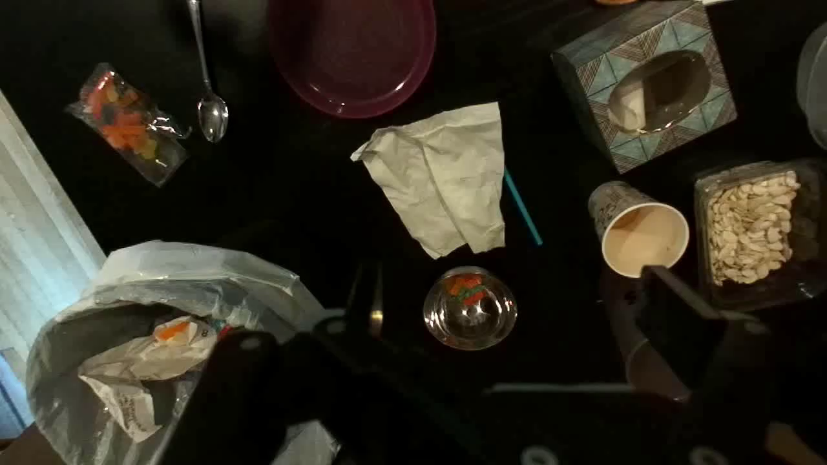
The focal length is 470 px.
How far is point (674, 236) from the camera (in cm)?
52.5
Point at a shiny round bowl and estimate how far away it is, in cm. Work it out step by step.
Location: (469, 309)
Edges: (434, 284), (504, 336)
Apparent span = √((504 - 434)² + (336 - 284)²) = 87 px
Real span ≈ 12.0 cm
Distance from the camera = focal length × real span / apparent span = 470 × 12.0 / 87 = 64.8 cm
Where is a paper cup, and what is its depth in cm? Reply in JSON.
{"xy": [641, 227], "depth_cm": 59.5}
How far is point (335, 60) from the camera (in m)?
0.555
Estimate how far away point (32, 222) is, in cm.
156.7
